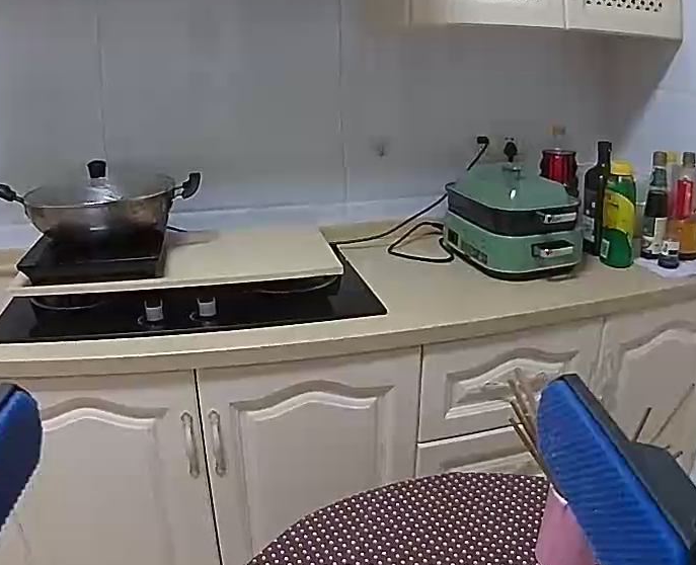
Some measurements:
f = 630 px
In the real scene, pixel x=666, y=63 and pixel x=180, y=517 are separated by 153 cm, point to point.
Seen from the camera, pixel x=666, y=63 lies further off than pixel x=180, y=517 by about 28 cm.
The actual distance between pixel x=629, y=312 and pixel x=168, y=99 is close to 113 cm.
